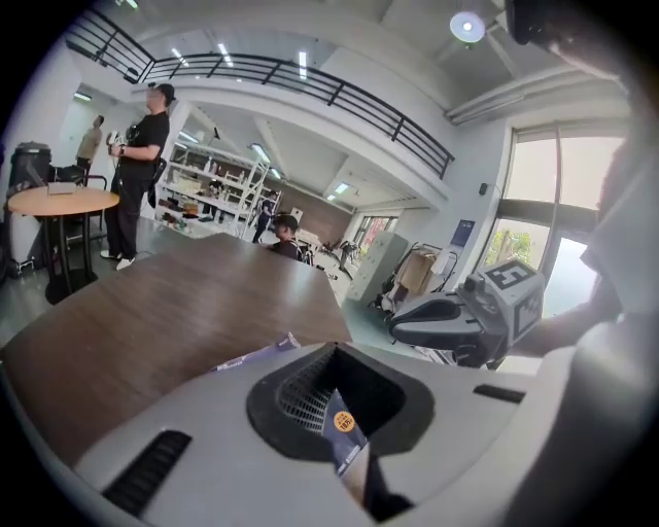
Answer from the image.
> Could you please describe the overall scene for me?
This is a wide, fisheye-style view of a bright indoor space with a high ceiling, an upper level and tall windows on the right. A large brown table fills much of the left foreground, with a light grey surface and a dark recessed opening at the bottom. Several people are further back, near shelving and a small round table.
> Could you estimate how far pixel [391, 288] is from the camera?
2.8 m
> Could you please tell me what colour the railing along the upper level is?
The railing along the upper level is black.
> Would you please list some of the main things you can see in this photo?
I can see a large brown table, a small round table, several people, white shelves, a railing, ceiling lights, tall windows and a grey device with black-and-white markers.
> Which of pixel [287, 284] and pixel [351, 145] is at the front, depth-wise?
Pixel [287, 284]
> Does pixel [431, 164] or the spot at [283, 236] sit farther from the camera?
Pixel [431, 164]
